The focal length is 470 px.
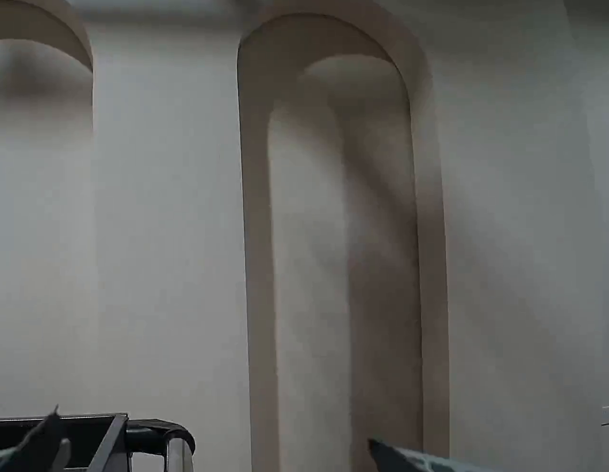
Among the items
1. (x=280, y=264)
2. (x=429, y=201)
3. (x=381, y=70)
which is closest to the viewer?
(x=280, y=264)

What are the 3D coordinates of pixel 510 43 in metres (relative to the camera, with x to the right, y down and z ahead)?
(0.914, -0.852, 2.159)

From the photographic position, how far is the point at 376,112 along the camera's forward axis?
207.9cm

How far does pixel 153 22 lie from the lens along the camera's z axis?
1.605 metres

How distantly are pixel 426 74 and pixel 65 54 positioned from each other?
1.402 m

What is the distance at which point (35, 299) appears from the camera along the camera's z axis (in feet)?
4.869

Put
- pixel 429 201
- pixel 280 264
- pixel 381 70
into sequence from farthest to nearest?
pixel 381 70 > pixel 429 201 > pixel 280 264

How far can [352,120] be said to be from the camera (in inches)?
80.07

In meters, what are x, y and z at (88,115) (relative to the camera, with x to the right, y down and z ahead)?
(-0.777, -0.462, 1.654)

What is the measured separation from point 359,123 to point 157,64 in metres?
0.862

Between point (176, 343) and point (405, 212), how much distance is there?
43.96 inches

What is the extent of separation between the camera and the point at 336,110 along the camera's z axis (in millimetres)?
2014

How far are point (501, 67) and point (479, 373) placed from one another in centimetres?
129.2

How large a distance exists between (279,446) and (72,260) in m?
1.052

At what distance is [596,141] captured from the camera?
8.474 feet

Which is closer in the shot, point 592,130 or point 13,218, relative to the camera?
point 13,218

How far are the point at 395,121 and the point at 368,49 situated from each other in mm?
328

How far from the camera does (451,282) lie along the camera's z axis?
72.61 inches

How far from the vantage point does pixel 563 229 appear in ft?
6.871

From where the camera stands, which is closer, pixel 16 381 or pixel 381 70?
pixel 16 381

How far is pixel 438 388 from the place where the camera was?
72.11 inches

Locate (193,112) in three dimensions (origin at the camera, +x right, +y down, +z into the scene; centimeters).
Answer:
(-36.7, -42.7, 160.1)

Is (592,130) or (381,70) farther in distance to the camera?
(592,130)
